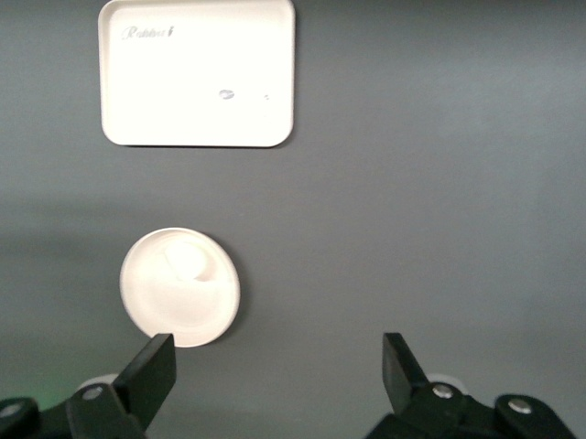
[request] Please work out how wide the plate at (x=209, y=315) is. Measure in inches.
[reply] 7.8 in
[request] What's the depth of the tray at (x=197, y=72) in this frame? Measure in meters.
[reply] 0.542 m
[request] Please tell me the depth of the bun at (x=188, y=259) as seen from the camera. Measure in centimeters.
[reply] 57.4 cm
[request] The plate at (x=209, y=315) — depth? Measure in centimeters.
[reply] 58.3 cm
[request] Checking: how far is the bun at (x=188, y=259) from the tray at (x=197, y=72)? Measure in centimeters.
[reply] 29.3 cm
